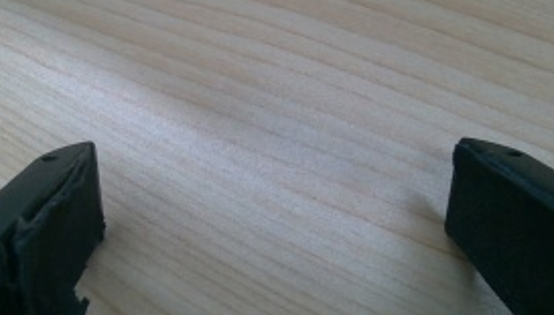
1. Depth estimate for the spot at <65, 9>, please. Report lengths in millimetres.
128 millimetres
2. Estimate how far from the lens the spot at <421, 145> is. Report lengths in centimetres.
11.8 centimetres
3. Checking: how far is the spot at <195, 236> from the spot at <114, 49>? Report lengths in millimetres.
60 millimetres
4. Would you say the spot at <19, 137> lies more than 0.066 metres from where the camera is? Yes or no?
yes
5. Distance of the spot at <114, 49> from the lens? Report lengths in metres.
0.123 metres
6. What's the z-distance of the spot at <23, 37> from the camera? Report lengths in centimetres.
12.3 centimetres
